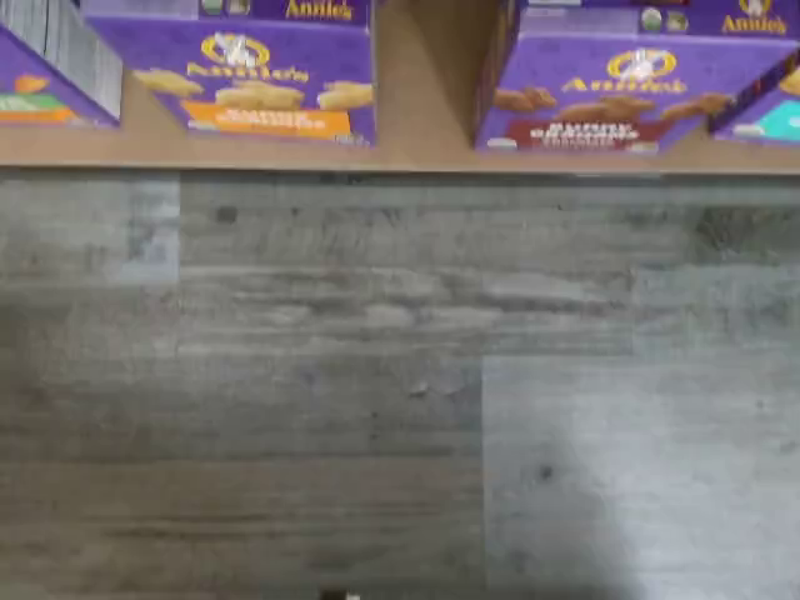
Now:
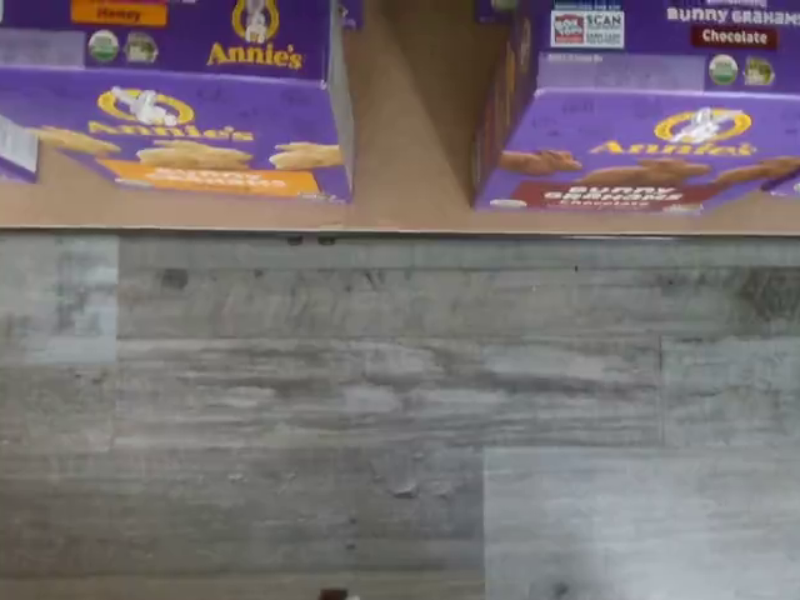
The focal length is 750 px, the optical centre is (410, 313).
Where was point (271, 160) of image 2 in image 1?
[318, 99]
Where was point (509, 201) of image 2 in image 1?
[503, 141]
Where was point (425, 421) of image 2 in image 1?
[434, 334]
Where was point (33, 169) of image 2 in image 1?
[117, 115]
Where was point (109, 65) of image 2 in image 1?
[216, 15]
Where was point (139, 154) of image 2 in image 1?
[217, 94]
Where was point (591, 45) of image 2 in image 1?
[558, 3]
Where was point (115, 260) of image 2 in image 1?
[177, 199]
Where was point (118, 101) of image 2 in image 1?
[216, 45]
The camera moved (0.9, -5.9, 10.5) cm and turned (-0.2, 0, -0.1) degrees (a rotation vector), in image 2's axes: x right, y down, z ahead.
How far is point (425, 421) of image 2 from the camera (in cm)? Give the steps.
Same point in image 1: (434, 334)
Lens distortion: small
Without the rotation = (434, 334) rotated by (0.2, 0, 0.1) degrees = (434, 331)
Shift in y = 331 − 421 = -90 px
Pixels from centre = 331 − 313 = 18 px
Depth = (focal length × move down − pixels from centre × move ahead) / shift = (750 × (-5.9) − 18 × 10.5) / (-90) = (-4425 − 189) / (-90) = -4614 / (-90) = 51.3 cm
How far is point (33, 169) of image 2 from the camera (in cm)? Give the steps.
Same point in image 1: (117, 115)
Lens distortion: small
Without the rotation = (117, 115) rotated by (0.2, 0, 0.1) degrees = (117, 112)
Shift in x = 117 − 33 = 84 px
Pixels from centre = 117 − 410 = -293 px
Depth = (focal length × move right − pixels from centre × move ahead) / shift = (750 × 0.9 − (-293) × 10.5) / 84 = (675 − (-3076.5)) / 84 = 3751.5 / 84 = 44.7 cm
